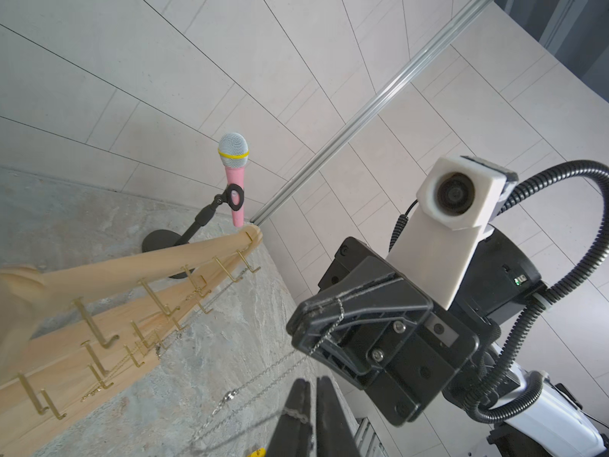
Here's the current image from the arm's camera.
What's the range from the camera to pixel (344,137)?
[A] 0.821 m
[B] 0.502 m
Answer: A
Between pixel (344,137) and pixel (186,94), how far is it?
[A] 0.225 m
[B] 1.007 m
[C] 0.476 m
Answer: C
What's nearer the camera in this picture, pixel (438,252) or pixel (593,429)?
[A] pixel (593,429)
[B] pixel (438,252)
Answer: B
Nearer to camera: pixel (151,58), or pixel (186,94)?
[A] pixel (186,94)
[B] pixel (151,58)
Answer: B
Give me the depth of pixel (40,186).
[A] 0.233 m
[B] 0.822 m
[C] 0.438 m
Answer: C
